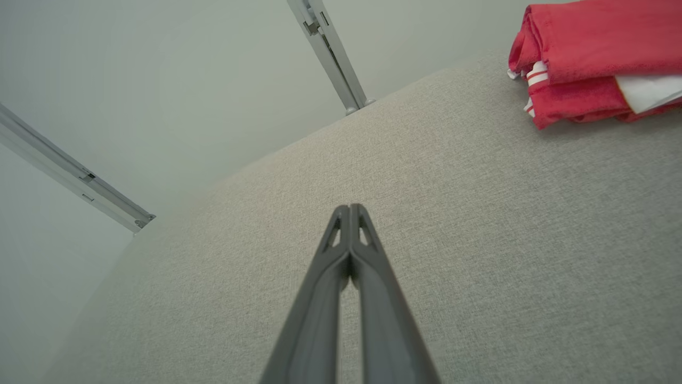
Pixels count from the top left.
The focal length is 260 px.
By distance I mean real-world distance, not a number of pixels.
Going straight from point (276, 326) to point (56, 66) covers 106.1 centimetres.
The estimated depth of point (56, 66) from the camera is 73.5 centimetres.
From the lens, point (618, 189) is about 18.1 centimetres away.
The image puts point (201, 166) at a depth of 97.5 centimetres.
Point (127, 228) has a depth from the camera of 98.9 centimetres.
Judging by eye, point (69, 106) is 81.8 centimetres from the camera.
